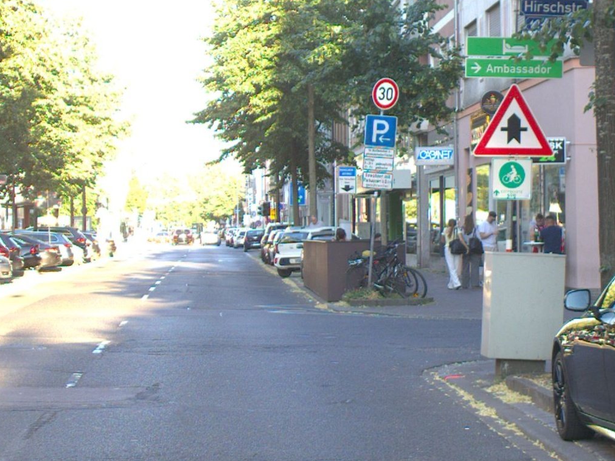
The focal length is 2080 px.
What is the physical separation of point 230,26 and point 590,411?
57.3 metres

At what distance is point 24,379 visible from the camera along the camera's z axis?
20.7 metres

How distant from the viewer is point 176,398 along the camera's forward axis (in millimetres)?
18928

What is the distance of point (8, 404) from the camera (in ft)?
60.0

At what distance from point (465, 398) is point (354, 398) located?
103 centimetres

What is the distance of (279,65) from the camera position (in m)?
66.6

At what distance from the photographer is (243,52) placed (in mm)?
69032

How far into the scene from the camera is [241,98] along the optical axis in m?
70.0

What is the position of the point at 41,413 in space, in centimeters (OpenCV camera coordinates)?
(-224, 153, 1749)

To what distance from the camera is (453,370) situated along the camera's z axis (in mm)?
23407

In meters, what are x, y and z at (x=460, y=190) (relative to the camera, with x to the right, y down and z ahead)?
(4.45, -1.15, 60.78)

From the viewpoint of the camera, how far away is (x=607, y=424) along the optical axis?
14405 mm

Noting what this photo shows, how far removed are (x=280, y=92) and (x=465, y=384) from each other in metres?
46.5

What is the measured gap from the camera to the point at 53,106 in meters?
67.1

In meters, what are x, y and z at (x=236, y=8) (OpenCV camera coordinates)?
(-2.31, -7.22, 68.36)
